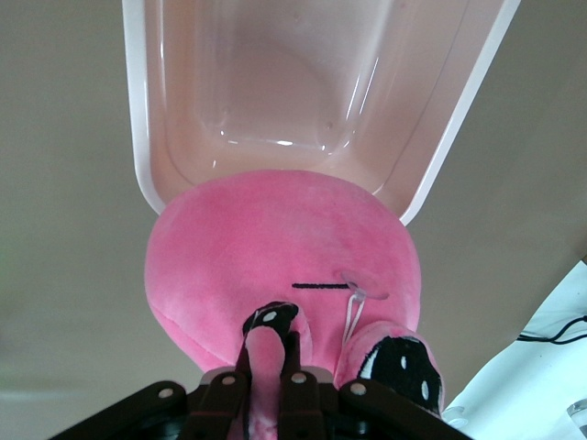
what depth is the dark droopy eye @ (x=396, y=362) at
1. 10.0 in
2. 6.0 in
2
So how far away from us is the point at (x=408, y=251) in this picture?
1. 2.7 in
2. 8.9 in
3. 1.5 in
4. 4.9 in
2
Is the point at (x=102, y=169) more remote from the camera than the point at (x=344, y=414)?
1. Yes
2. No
1
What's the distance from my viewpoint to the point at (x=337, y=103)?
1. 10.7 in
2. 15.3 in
2
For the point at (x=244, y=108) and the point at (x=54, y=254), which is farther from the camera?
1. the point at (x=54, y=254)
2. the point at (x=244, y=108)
1
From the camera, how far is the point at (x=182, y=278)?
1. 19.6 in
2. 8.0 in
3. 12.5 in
2
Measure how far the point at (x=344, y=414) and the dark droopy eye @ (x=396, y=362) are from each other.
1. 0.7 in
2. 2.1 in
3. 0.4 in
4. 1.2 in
2
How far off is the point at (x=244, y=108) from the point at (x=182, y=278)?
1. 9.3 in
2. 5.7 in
1
